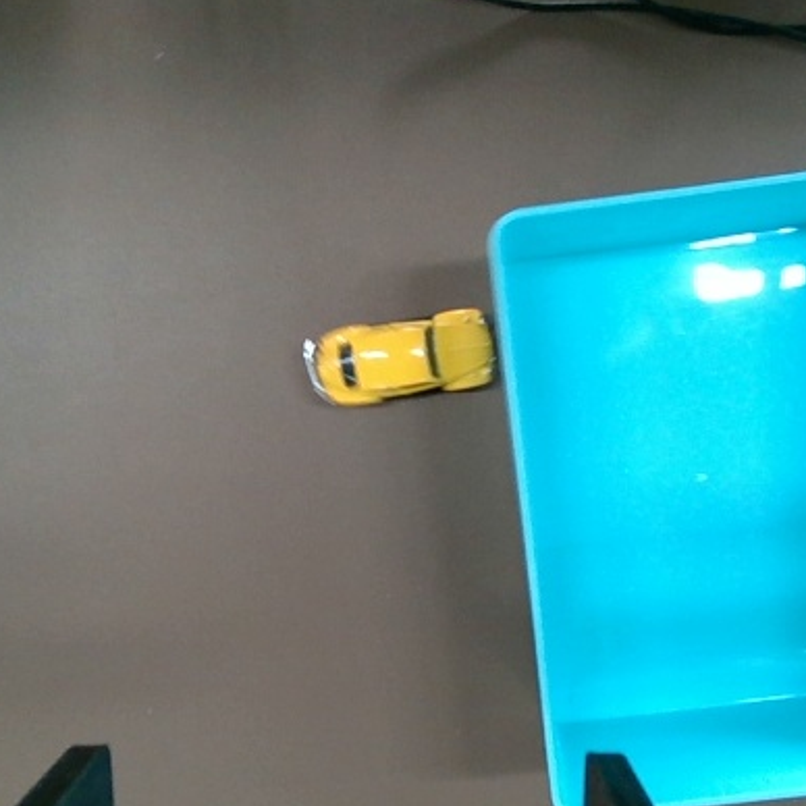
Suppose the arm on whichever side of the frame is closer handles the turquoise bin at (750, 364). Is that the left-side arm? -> no
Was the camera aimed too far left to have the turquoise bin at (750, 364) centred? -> yes
